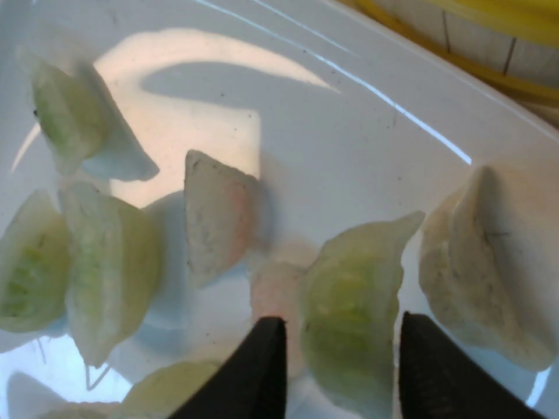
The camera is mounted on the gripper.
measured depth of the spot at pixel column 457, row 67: 15.2 cm
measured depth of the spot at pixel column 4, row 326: 20.5 cm
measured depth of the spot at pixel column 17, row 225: 20.8 cm
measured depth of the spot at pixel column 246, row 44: 18.7 cm
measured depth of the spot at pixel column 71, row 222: 20.4 cm
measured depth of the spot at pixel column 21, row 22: 20.4 cm
